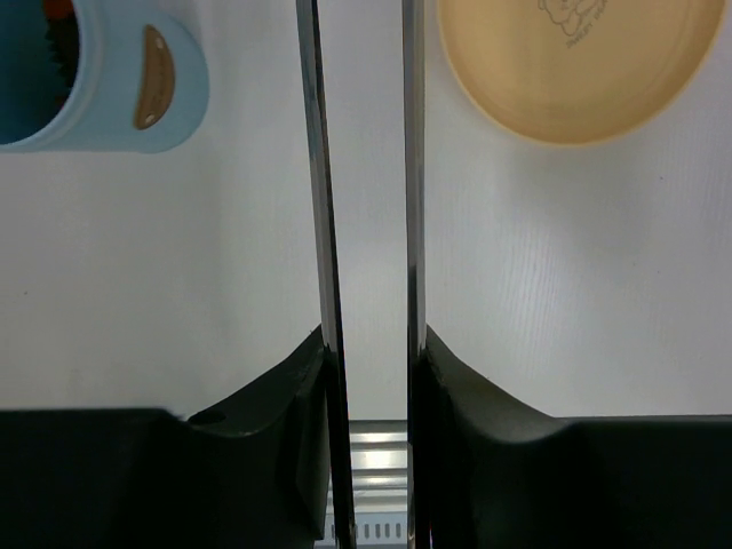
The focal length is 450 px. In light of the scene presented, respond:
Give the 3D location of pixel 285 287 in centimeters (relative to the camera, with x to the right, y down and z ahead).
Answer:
(-7.3, 1.1, 37.9)

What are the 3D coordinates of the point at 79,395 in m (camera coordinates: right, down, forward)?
(-0.269, 0.110, 0.406)

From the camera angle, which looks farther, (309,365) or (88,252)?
(88,252)

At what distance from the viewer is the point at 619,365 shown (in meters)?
0.399

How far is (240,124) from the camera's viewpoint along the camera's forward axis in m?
0.344

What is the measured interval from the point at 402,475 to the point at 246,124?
0.342m

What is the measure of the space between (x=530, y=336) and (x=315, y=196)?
221 millimetres

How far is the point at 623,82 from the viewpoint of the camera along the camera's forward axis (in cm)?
33.0

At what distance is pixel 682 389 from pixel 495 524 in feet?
1.485

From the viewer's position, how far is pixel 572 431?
3.3cm

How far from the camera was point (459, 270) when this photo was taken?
37.5cm

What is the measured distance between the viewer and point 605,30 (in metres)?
0.322

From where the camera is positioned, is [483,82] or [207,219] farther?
[207,219]

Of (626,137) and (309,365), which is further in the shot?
(626,137)

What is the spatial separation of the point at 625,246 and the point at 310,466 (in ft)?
1.210

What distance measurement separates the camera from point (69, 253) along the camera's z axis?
0.371 metres

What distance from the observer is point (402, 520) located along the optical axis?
1.435 feet

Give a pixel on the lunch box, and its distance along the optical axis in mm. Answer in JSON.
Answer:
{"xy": [114, 109], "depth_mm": 230}
